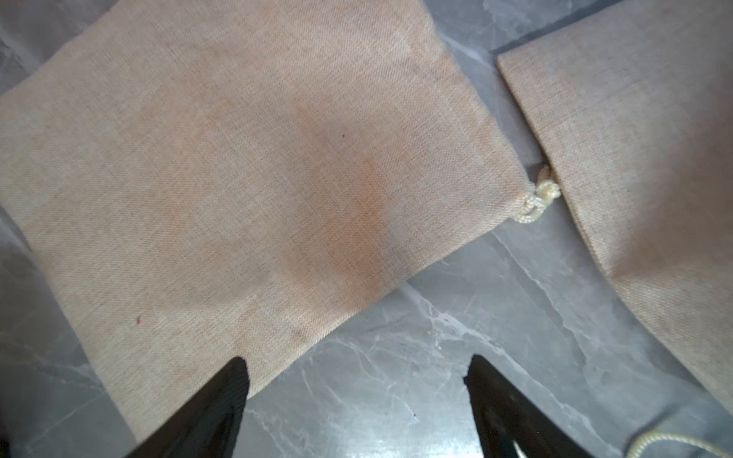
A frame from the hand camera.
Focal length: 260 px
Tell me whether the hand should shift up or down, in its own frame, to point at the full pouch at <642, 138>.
up
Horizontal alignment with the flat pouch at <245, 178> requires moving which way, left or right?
left
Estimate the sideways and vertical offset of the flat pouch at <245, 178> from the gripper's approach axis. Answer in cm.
left by 6.1; up by 4.6
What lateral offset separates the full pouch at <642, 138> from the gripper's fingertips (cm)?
right by 12.5
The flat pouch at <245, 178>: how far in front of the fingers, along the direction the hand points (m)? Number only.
0.072
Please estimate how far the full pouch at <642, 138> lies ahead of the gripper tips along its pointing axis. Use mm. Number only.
55
